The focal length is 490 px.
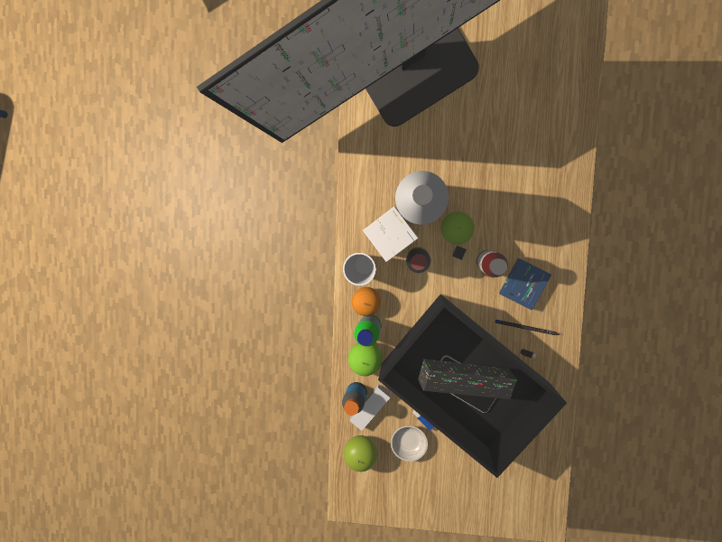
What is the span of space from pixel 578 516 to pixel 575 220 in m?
1.324

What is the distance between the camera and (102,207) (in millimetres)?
1893

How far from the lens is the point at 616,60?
1651 mm

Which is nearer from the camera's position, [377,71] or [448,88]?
[377,71]

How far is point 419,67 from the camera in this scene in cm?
101.2

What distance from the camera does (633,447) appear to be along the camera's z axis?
1.764 metres

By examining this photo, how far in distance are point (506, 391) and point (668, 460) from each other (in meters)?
1.208

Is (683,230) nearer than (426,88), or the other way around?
(426,88)

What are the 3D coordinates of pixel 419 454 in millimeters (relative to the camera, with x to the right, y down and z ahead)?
(128, 402, 1081)

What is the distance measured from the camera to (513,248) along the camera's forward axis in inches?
40.77

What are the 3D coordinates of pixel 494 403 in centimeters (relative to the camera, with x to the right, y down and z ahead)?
(28.8, 28.6, 106.7)

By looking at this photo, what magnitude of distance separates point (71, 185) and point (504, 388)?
1768mm

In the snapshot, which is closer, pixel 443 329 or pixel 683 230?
pixel 443 329

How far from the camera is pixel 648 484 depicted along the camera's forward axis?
1770 millimetres

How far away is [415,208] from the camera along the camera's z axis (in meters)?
0.778

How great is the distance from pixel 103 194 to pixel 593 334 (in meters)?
1.884

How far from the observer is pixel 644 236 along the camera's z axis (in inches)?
66.67
